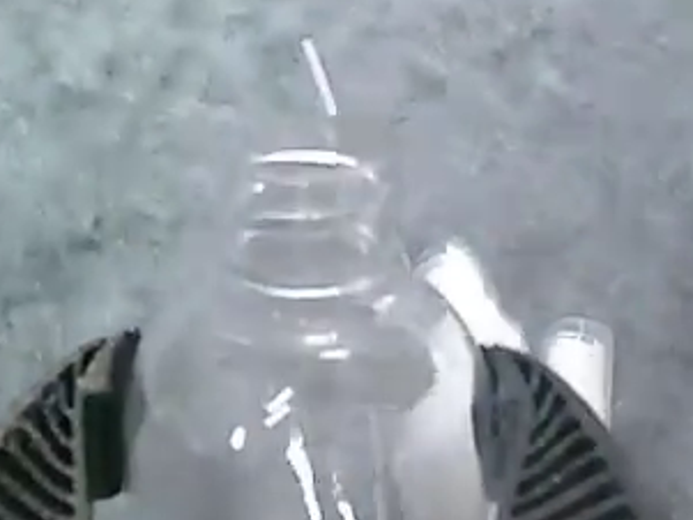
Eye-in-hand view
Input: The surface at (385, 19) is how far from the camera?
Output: approximately 0.287 m
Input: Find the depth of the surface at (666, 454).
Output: approximately 0.250 m
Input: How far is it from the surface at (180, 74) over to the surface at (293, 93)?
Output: approximately 0.030 m
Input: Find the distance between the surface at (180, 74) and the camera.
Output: approximately 0.267 m
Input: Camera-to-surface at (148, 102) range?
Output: approximately 0.262 m
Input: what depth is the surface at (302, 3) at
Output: approximately 0.284 m
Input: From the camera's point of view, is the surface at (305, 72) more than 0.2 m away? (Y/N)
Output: Y
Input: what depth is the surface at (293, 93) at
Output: approximately 0.270 m
